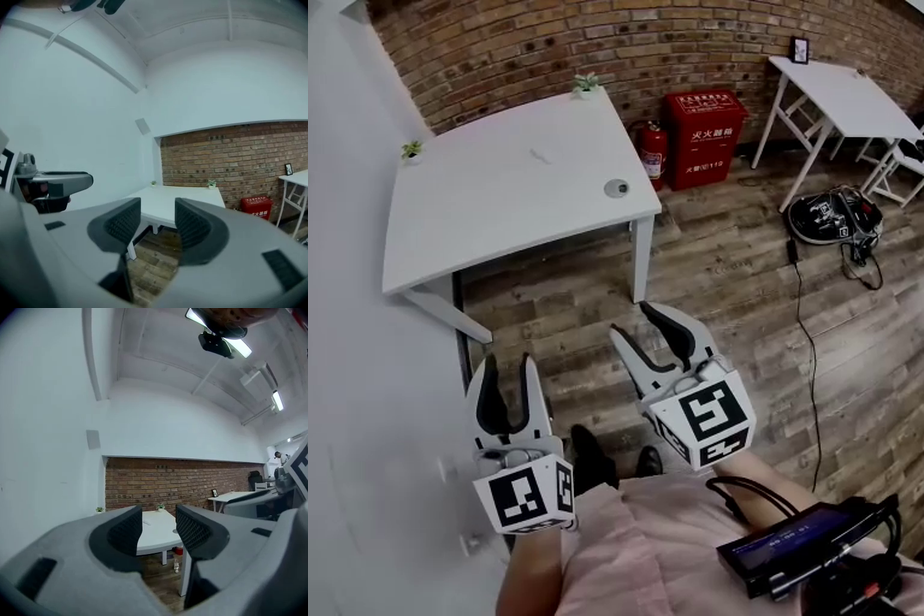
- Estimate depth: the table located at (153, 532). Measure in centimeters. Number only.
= 49.4
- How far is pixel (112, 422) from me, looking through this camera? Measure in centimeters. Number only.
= 112.9
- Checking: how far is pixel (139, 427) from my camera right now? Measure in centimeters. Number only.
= 121.2
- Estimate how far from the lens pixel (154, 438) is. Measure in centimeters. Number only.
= 123.1
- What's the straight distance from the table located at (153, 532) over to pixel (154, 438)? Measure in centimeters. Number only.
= 107.2
